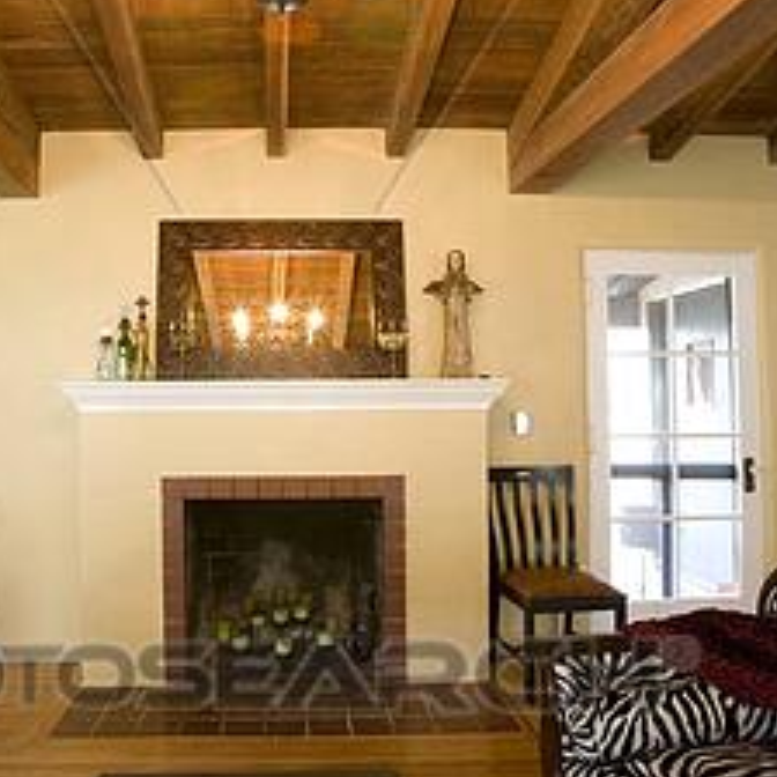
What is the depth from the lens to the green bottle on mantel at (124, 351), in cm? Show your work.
Edge pixels: (125, 314), (125, 380)
Actual size parallel to the image plane ≈ 31.8 cm
Apparent size = 380 - 314 = 66 px
Focal length ≈ 830 px
Distance from the camera = focal length * actual size / apparent size = 830 * 31.8 / 66 = 399.9 cm
